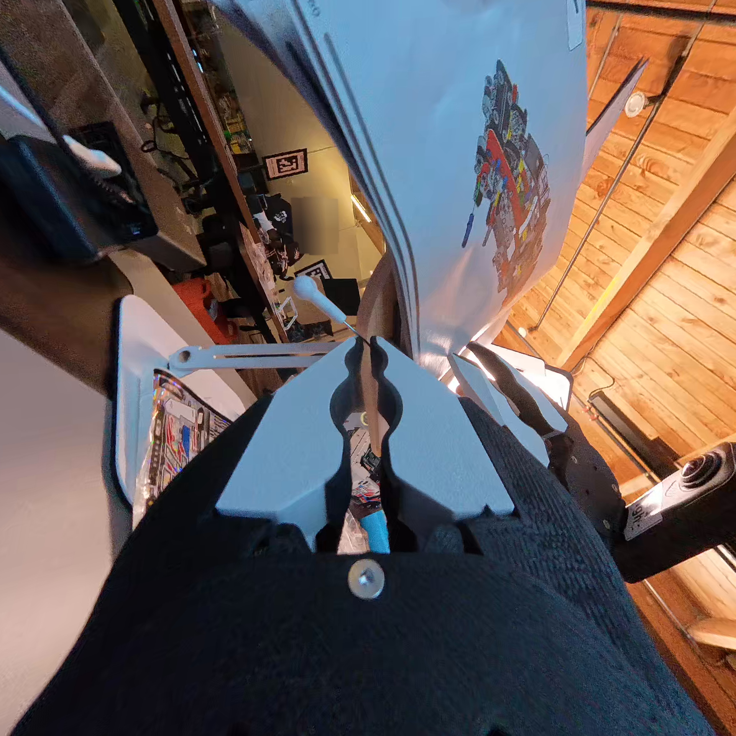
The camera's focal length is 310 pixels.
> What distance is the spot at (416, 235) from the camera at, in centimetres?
13.4 centimetres
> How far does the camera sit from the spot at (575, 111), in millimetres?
187 millimetres
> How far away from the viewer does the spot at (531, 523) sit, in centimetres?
6.2 centimetres
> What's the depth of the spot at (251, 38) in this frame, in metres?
0.093 metres
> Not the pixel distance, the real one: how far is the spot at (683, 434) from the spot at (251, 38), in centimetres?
373.4 centimetres
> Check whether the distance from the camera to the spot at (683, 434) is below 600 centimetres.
yep
